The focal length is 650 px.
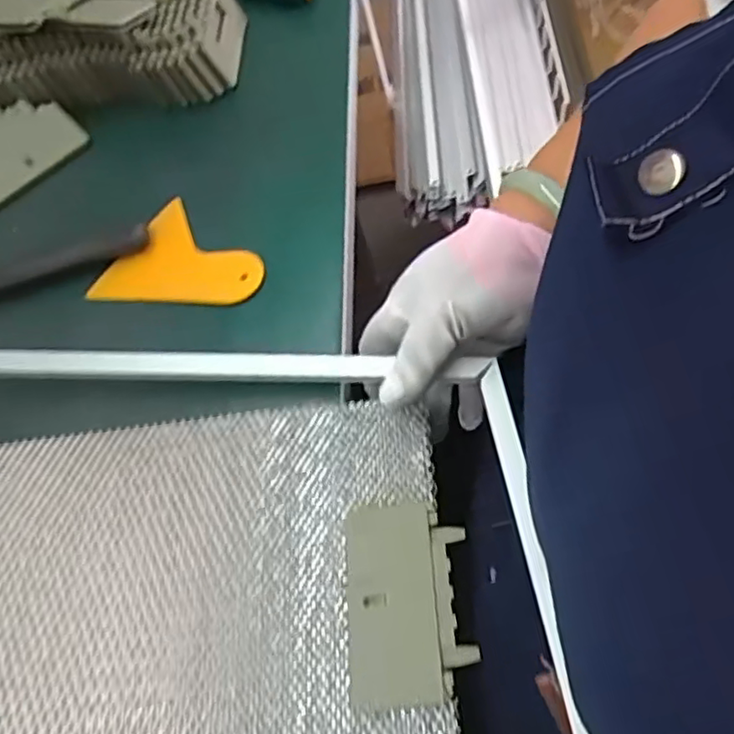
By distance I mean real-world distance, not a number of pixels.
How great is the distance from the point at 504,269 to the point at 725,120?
0.513 ft

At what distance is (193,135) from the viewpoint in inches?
19.04

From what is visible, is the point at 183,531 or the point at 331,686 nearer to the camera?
the point at 331,686

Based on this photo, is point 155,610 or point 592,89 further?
point 155,610

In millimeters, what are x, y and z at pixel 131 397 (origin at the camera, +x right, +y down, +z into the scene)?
(-137, 15, 407)

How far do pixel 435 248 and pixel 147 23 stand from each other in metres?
0.290

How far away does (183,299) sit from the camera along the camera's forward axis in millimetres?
416

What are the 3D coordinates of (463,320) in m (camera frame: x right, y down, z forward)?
(0.050, -0.025, 0.324)

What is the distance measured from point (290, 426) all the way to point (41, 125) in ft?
1.023

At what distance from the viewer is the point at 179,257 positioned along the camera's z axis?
1.408ft

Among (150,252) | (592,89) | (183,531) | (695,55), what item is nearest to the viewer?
(695,55)

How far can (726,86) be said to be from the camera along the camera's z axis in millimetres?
163

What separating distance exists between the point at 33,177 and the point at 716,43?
0.464 metres

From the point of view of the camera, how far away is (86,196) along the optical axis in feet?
1.563

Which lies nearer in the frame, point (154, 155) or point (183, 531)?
point (183, 531)

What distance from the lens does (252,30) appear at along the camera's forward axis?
0.522m

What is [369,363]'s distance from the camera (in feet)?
1.164

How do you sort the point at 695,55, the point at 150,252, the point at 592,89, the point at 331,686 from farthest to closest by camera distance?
1. the point at 150,252
2. the point at 331,686
3. the point at 592,89
4. the point at 695,55

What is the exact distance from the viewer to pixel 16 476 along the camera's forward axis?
377 millimetres

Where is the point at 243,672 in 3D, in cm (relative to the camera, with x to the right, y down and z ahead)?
(-5.3, 13.6, 32.1)

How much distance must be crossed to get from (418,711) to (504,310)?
0.186m

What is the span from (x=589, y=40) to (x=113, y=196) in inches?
31.93

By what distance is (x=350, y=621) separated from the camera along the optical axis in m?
0.320
